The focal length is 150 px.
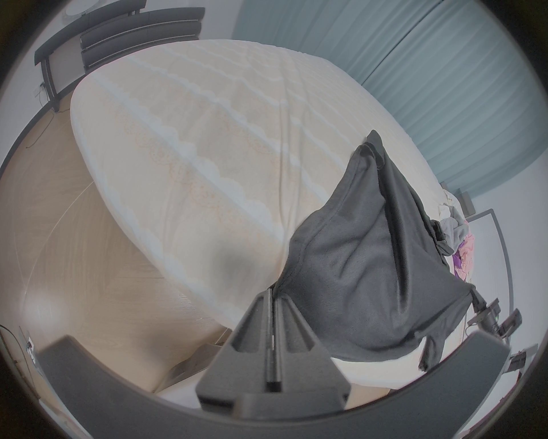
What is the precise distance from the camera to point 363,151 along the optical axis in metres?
0.21

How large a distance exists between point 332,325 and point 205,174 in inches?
6.85

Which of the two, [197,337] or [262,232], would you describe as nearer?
[262,232]

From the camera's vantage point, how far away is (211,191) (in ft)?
0.36

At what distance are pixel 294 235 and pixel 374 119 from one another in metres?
0.58

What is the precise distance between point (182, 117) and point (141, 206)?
0.10 m

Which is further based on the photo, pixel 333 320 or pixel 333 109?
pixel 333 109

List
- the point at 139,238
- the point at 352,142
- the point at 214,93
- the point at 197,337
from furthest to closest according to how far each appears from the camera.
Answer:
the point at 197,337
the point at 352,142
the point at 214,93
the point at 139,238

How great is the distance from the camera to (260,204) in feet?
0.40

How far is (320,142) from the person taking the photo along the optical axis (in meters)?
0.19

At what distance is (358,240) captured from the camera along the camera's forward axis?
14.7 cm

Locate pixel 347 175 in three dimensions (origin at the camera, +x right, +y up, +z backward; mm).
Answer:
(99, 58, -181)

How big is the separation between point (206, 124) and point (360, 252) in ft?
0.68

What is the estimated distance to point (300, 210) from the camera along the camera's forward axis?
135 mm

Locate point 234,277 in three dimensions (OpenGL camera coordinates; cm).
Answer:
(-2.8, -4.2, -10.0)

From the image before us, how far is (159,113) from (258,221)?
155mm

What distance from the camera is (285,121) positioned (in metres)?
0.17

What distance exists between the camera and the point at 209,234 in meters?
0.10

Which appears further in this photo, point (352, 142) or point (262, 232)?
point (352, 142)

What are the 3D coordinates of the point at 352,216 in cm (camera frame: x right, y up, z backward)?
(8.5, 0.3, -14.7)

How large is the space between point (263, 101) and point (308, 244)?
0.19 metres

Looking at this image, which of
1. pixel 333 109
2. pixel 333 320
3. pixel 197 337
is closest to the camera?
pixel 333 320

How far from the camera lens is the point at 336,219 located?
14.1 cm
